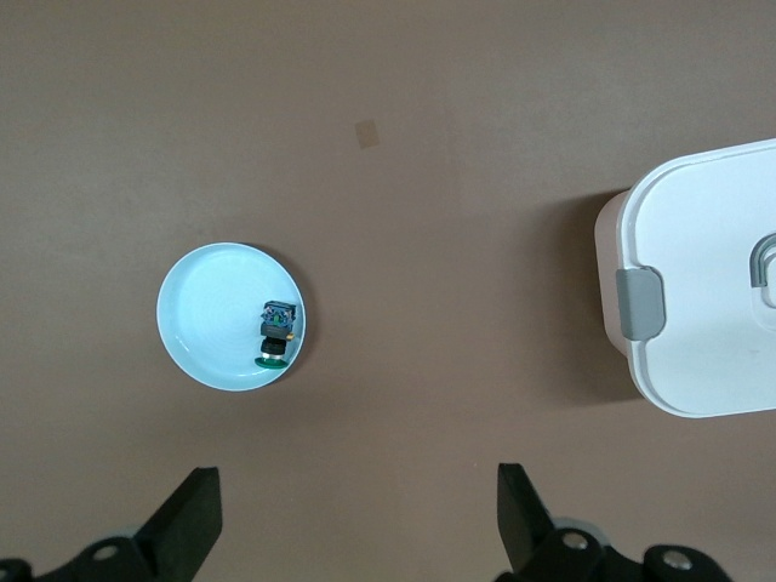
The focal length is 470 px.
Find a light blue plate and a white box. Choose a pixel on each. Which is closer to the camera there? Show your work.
Light blue plate: at (200, 309), depth ~ 58.7 cm
White box: at (709, 292), depth ~ 40.4 cm
Comparison: 40.4 < 58.7
Closer to the camera: white box
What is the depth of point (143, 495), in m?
0.63
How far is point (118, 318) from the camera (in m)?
0.60
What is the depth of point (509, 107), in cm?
53.4
